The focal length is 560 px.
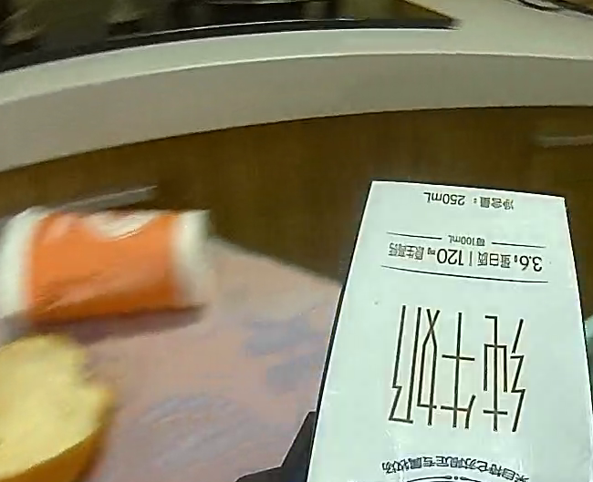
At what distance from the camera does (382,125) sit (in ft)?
1.53

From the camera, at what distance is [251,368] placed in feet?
0.94

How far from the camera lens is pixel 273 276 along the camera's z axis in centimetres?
35.0

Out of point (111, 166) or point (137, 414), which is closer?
point (137, 414)

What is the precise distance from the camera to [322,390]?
0.349 feet

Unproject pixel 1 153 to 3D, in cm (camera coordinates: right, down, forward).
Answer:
(-22.1, -6.5, 36.8)

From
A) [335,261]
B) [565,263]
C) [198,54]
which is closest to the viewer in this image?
[565,263]

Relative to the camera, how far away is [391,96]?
0.44 meters

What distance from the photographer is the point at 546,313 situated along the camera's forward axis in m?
0.11

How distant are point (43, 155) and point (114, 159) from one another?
57 mm

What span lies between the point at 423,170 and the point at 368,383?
1.384 ft

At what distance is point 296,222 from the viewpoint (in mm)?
495

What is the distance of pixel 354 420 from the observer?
10.0cm

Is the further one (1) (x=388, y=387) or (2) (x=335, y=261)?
(2) (x=335, y=261)

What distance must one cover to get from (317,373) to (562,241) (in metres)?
0.18

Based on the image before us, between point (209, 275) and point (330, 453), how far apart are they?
0.860 ft

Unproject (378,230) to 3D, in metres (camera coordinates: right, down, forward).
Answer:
(0.020, -0.002, 0.135)

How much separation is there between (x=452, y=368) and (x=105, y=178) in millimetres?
368

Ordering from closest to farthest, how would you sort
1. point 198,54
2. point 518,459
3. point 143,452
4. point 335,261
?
point 518,459, point 143,452, point 198,54, point 335,261

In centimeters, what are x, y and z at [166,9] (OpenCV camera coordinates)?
(-14.8, -23.9, 54.7)

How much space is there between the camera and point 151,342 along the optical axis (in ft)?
1.00

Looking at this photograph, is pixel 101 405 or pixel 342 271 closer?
pixel 101 405

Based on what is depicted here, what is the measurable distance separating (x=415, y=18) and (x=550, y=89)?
0.482 ft
